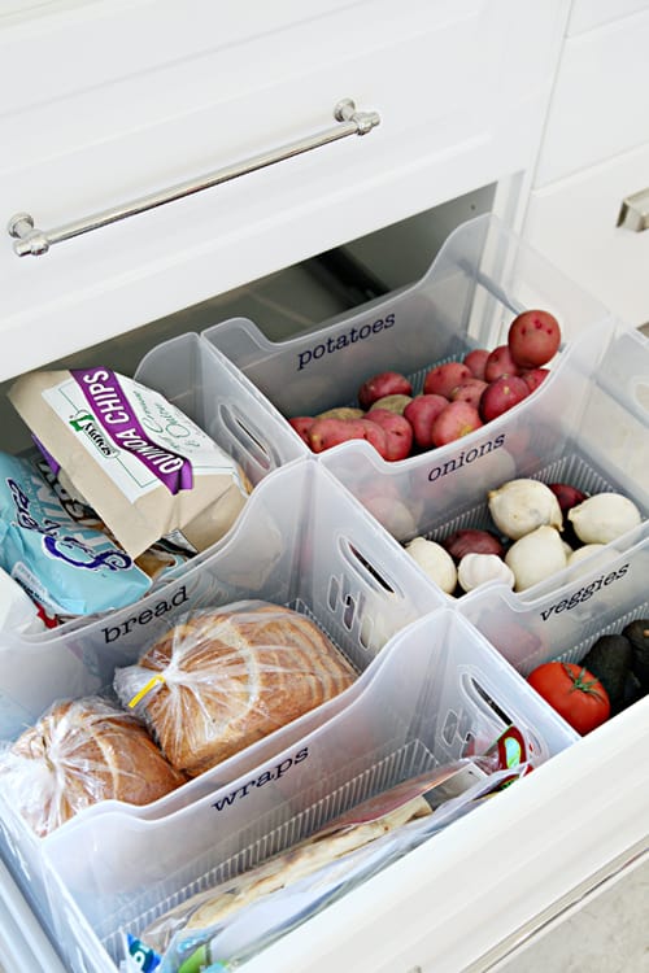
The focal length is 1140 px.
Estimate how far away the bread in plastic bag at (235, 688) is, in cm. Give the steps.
Endpoints: (147, 729), (322, 629)
Actual size ≈ 15.5 cm
Size in the image = sqrt((322 - 147)^2 + (729 - 629)^2) = 202 px
Depth = focal length * actual size / size in the image = 1140 * 15.5 / 202 = 87.5 cm
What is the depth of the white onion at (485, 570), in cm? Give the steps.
Endpoints: (457, 575), (513, 575)
Actual size ≈ 5.0 cm
Size in the image = 513 - 457 = 56 px
Depth = focal length * actual size / size in the image = 1140 * 5.0 / 56 = 101.8 cm
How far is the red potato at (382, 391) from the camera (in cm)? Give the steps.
Endpoints: (358, 400), (410, 383)
Actual size ≈ 5.6 cm
Size in the image = sqrt((410 - 358)^2 + (400 - 383)^2) = 55 px
Depth = focal length * actual size / size in the image = 1140 * 5.6 / 55 = 116.1 cm
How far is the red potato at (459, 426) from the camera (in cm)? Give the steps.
Endpoints: (431, 435), (478, 411)
Actual size ≈ 4.9 cm
Size in the image = sqrt((478 - 431)^2 + (435 - 411)^2) = 53 px
Depth = focal length * actual size / size in the image = 1140 * 4.9 / 53 = 105.4 cm
